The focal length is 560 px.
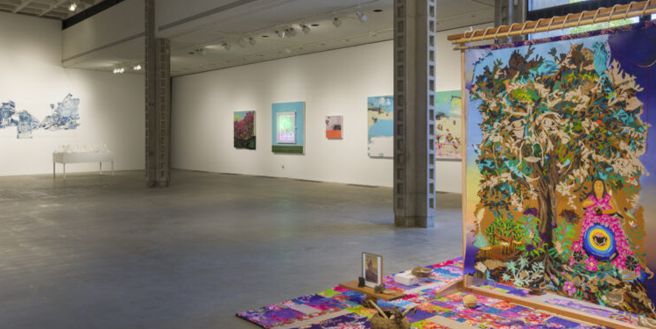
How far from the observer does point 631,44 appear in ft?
11.6

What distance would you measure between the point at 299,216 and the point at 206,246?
9.16ft

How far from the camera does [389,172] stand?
15189mm

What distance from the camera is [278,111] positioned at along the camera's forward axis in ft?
62.2

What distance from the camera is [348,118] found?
16335mm

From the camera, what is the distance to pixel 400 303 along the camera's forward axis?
443cm

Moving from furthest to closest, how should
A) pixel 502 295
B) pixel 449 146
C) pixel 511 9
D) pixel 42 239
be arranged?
pixel 449 146, pixel 511 9, pixel 42 239, pixel 502 295

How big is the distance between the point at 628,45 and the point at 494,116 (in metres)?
1.05

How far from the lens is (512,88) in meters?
4.17

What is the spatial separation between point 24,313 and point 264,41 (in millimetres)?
12348

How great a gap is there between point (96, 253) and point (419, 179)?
4.48 meters

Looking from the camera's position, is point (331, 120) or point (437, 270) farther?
point (331, 120)

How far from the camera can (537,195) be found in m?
4.06

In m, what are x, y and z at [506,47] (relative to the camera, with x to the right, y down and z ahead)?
(1.34, -0.87, 4.20)

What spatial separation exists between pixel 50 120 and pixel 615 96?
2098 cm

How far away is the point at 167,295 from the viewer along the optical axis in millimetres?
4754

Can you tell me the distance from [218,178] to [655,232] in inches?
640

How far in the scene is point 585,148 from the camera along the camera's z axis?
3759mm

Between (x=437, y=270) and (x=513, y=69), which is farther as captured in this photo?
(x=437, y=270)

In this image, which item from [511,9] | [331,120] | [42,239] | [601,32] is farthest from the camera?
[331,120]

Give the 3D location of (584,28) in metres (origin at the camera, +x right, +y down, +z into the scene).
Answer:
(4.26, -2.25, 9.30)

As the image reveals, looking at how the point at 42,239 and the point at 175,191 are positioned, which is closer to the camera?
the point at 42,239

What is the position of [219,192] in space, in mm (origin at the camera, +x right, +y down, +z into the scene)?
(-2651, 691, 13812)
